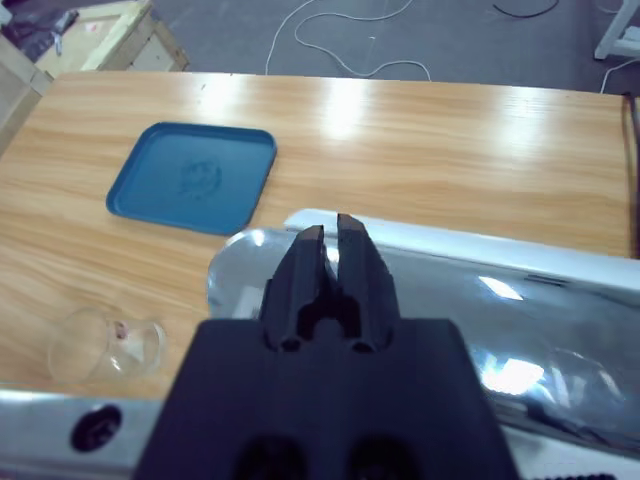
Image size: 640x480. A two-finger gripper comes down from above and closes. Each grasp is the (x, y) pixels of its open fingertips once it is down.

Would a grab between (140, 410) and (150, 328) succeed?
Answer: No

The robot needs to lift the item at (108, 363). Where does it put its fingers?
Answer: [[114, 390], [117, 312]]

